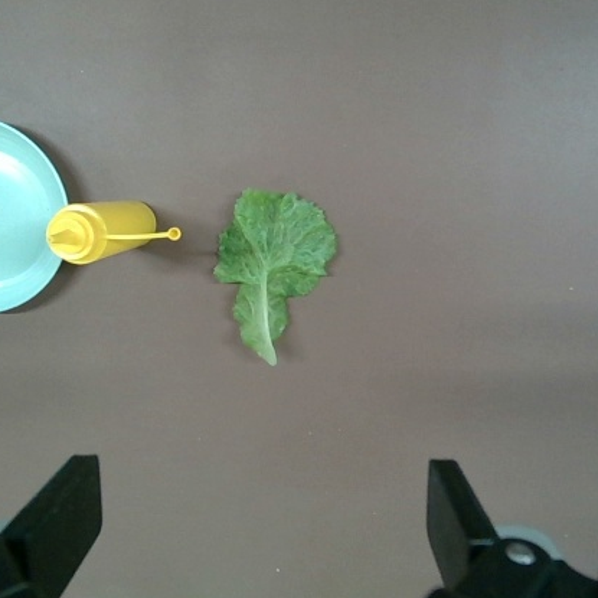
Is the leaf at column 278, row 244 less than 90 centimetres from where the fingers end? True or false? True
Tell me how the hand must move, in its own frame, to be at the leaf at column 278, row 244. 1.3 centimetres to the left, 3.8 centimetres up and 40.6 centimetres forward
